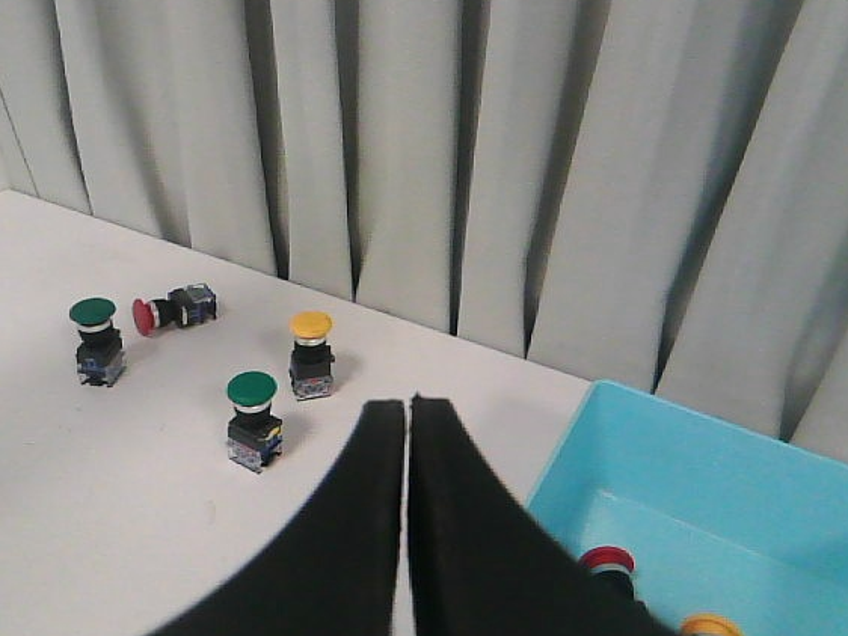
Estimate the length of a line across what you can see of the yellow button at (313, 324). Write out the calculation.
Actual size ≈ 3.6 cm
Edges: (290, 324), (331, 324)
Size in the image = 331 − 290 = 41 px
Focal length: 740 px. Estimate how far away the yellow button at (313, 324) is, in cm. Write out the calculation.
Distance from the camera = focal length × actual size / size in the image = 740 × 3.6 / 41 = 65.0 cm
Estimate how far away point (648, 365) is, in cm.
69.8
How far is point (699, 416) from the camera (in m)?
0.54
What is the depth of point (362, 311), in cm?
81.8
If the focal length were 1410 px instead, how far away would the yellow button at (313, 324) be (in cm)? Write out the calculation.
Distance from the camera = focal length × actual size / size in the image = 1410 × 3.6 / 41 = 123.8 cm
